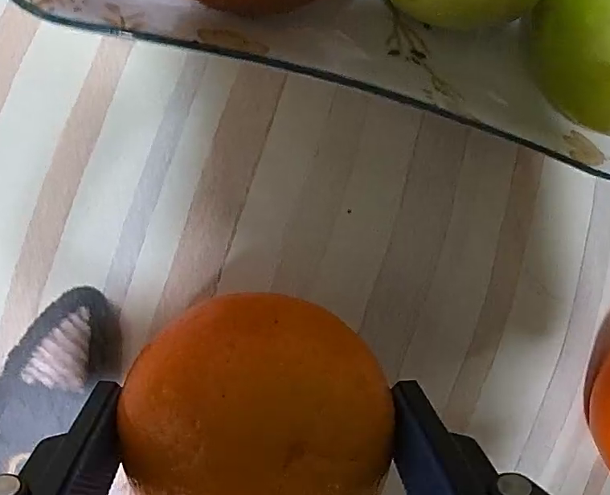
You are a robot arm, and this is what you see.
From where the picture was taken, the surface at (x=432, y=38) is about 15 cm away.
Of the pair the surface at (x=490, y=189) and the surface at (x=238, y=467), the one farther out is the surface at (x=490, y=189).
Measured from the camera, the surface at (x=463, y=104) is 13 cm away.
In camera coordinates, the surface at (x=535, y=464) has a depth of 16 cm.
